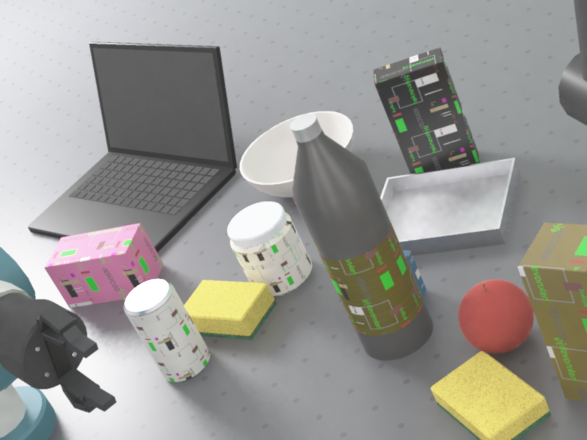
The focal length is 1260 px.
Estimate how far the surface at x=174, y=131 lies from the can at x=166, y=330 in the physical scene. Answer in feet. Roughly is fine.
around 2 feet
how far between the surface at x=124, y=166 and the jar at x=269, y=247
Answer in feet. Roughly is fine.
around 2 feet
Of the sponge at x=490, y=400 and the can at x=166, y=330, which is a longer way from the camera?
the can
what depth is the jar at x=269, y=247 at
Answer in feet. Roughly is fine.
around 5 feet
For the log: distance between the surface at x=411, y=184 and the surface at x=221, y=186 (feet)? Roughly is fine.
around 1 foot
Determine whether the surface at x=85, y=43 is positioned farther from the camera than the surface at x=411, y=184. Write 1 for yes and 0 for no.
1
How far away from the viewer does the surface at x=221, y=186 sit (feet)? Roughly is fine.
around 6 feet
Depth-wise, which is further back, the surface at x=163, y=340 or the surface at x=124, y=166?
the surface at x=124, y=166
